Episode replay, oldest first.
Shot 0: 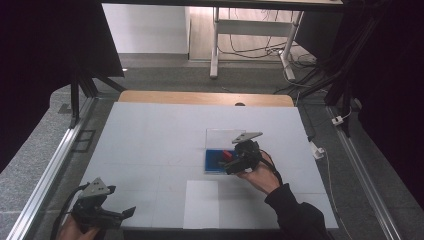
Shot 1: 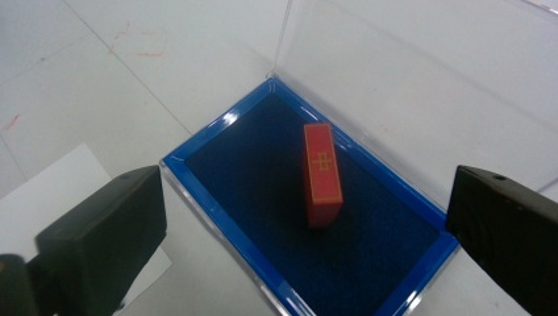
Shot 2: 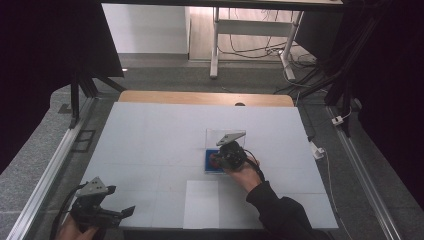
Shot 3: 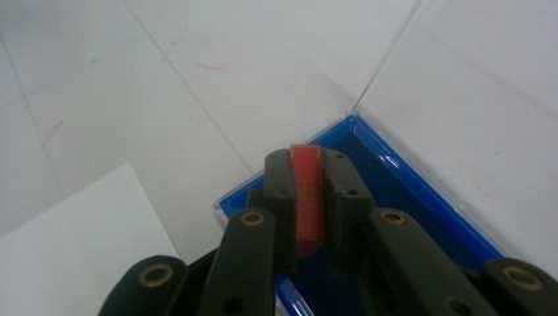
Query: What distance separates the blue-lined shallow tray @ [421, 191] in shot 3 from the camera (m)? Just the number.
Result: 0.13
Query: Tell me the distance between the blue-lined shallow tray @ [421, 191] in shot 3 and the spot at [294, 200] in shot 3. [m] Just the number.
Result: 0.08
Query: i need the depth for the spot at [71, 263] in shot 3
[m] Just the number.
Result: 0.14
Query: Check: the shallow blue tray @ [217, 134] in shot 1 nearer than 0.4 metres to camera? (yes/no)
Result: yes
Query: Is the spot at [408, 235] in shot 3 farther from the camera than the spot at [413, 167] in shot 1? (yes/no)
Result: no
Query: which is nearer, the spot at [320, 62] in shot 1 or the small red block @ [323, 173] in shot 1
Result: small red block @ [323, 173] in shot 1
